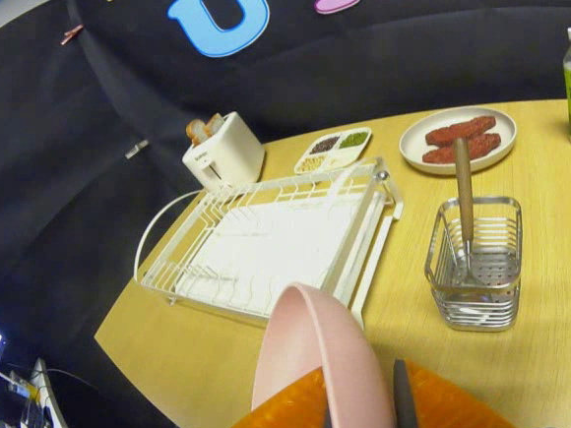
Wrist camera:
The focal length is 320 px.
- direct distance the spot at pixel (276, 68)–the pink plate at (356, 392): 82.4 cm
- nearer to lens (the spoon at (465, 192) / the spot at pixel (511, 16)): the spoon at (465, 192)
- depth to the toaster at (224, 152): 67.0 cm
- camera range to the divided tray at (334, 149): 63.9 cm
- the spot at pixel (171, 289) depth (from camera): 60.5 cm
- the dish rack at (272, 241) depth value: 52.8 cm
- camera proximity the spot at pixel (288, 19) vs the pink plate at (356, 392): the pink plate at (356, 392)
